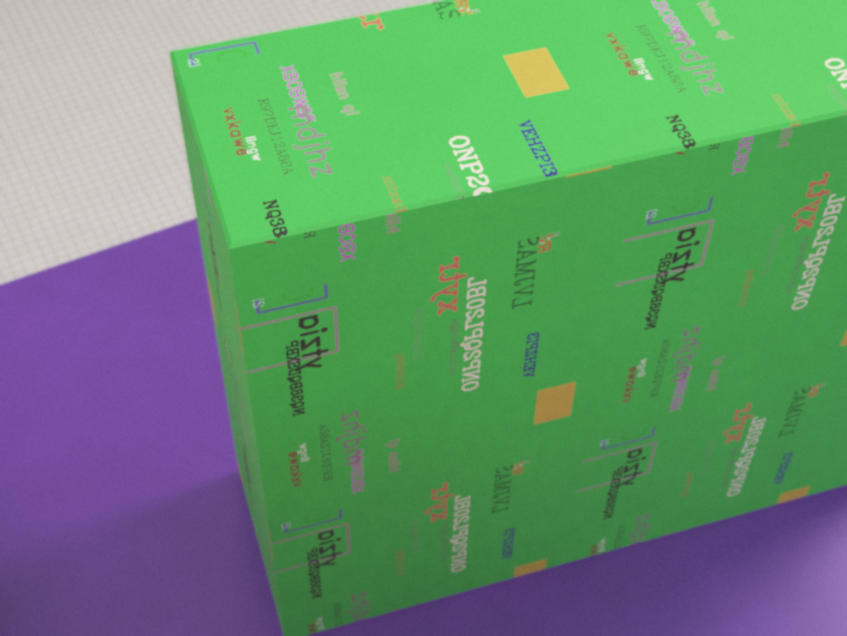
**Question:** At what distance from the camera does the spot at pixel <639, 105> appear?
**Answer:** Approximately 28.5 cm

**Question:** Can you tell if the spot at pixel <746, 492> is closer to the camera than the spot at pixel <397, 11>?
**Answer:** No

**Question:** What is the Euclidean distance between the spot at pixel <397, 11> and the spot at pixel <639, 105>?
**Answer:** Approximately 6.0 cm

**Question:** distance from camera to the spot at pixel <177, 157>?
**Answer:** Approximately 142.6 cm

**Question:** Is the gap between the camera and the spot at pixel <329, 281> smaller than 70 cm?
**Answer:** Yes

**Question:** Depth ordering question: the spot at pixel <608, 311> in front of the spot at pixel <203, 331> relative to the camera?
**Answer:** Yes

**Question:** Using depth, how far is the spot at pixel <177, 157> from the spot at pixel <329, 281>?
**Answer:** Approximately 118.7 cm

